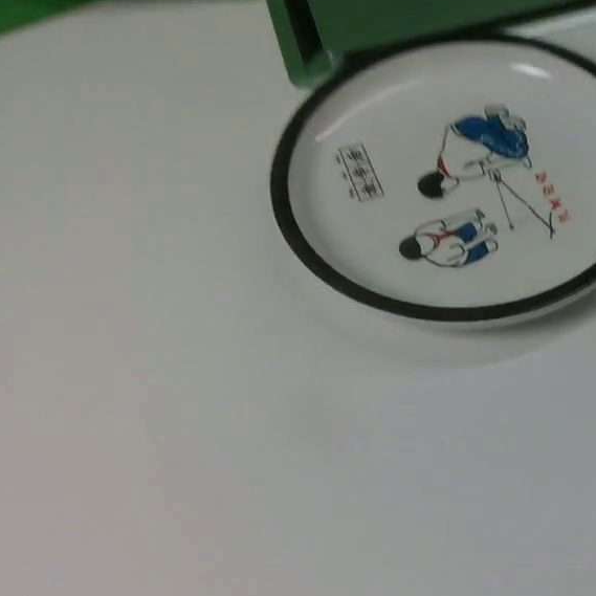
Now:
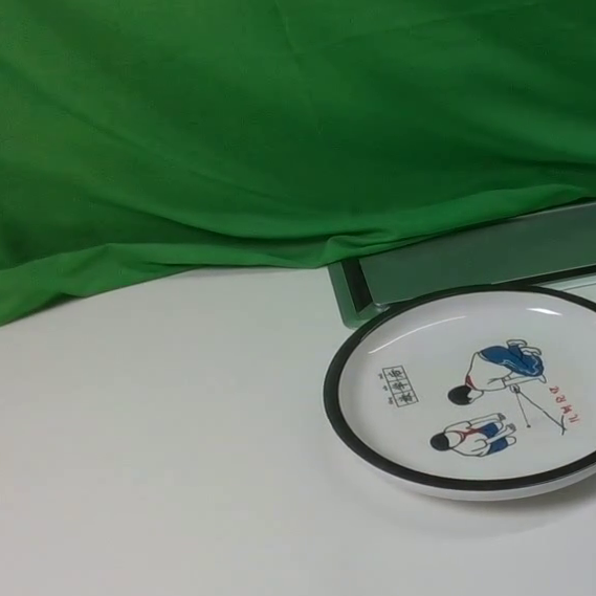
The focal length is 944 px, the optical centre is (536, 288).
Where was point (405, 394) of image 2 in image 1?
[368, 184]
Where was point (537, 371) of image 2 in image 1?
[521, 151]
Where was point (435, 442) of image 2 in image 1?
[404, 249]
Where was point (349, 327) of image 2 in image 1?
[295, 86]
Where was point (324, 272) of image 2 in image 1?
[260, 3]
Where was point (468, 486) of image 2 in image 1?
[444, 316]
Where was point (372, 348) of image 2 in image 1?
[324, 122]
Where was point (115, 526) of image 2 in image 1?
[46, 354]
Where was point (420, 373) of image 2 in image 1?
[384, 155]
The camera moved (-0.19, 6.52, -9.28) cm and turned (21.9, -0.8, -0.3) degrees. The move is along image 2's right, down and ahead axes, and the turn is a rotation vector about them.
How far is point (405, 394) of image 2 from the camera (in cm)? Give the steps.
In image 1: (368, 184)
Lens distortion: small
Without the rotation = (368, 184) rotated by (-21.9, 0.8, 0.3) degrees = (376, 551)
Shift in y = 551 - 394 = 157 px
Pixels from centre = 551 - 288 = 263 px
Depth = (focal length * move down - pixels from centre * move ahead) / shift = (944 * 6.52 - 263 * (-9.28)) / 157 = (6154.88 - (-2440.64)) / 157 = 8595.52 / 157 = 54.7 cm
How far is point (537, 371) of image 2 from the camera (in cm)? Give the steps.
In image 1: (521, 151)
Lens distortion: small
Without the rotation = (521, 151) rotated by (-21.9, 0.8, 0.3) degrees = (534, 517)
Shift in y = 517 - 371 = 146 px
Pixels from centre = 517 - 288 = 229 px
Depth = (focal length * move down - pixels from centre * move ahead) / shift = (944 * 6.52 - 229 * (-9.28)) / 146 = (6154.88 - (-2125.12)) / 146 = 8280 / 146 = 56.7 cm
